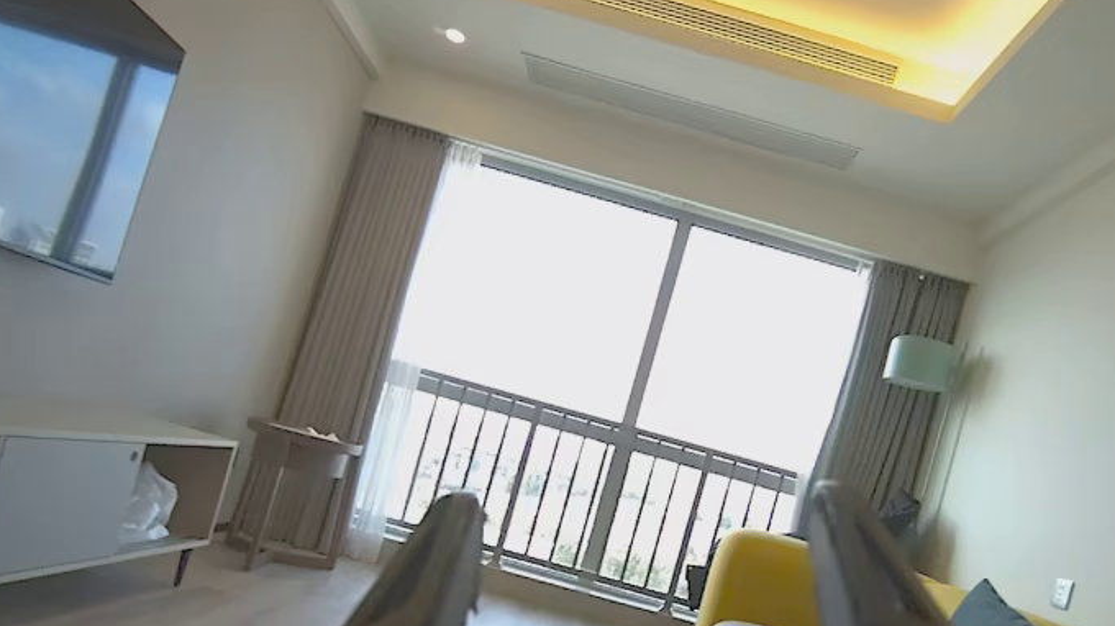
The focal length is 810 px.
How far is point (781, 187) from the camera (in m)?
3.788
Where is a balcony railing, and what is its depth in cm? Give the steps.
Position in the image: (615, 498)
Endpoints: (571, 576), (614, 421)
Span in the image = √((614 − 571)² + (576 − 421)²) = 161 px
Physical span ≈ 73.5 cm
Depth = focal length × physical span / span in the image = 810 × 73.5 / 161 = 369.8 cm
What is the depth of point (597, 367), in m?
3.811
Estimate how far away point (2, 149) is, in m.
1.702
